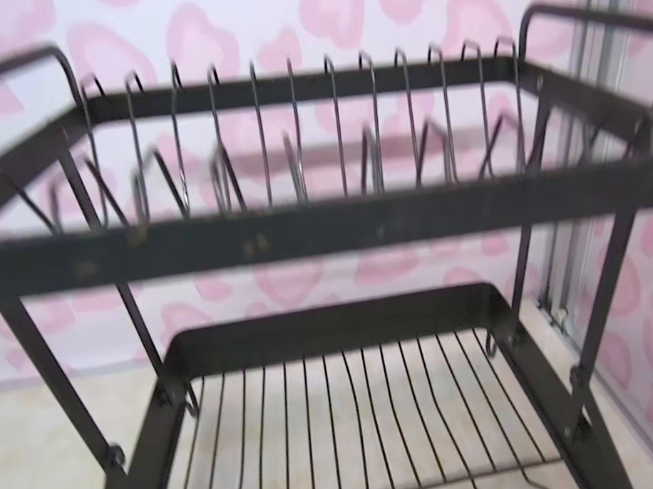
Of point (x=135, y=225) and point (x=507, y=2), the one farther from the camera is point (x=507, y=2).
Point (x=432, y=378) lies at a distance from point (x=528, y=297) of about 192 mm.
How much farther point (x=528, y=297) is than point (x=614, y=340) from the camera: 78 mm.
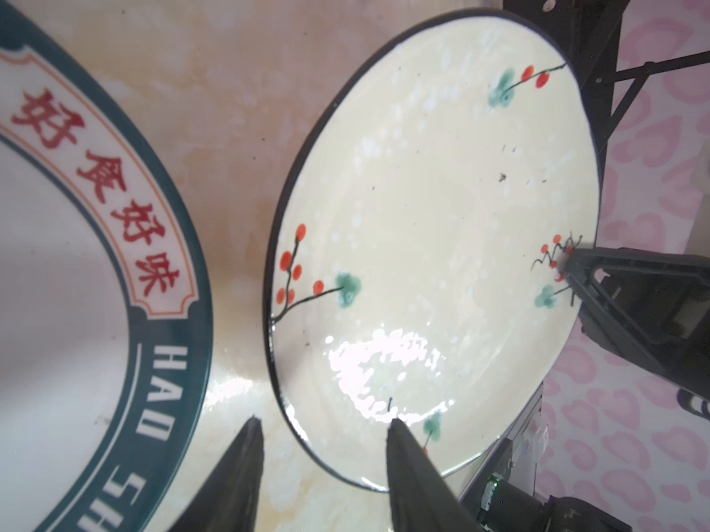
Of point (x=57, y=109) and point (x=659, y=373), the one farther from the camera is point (x=659, y=373).
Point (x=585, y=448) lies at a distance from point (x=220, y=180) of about 836 mm.
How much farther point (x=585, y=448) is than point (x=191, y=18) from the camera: 543 mm.
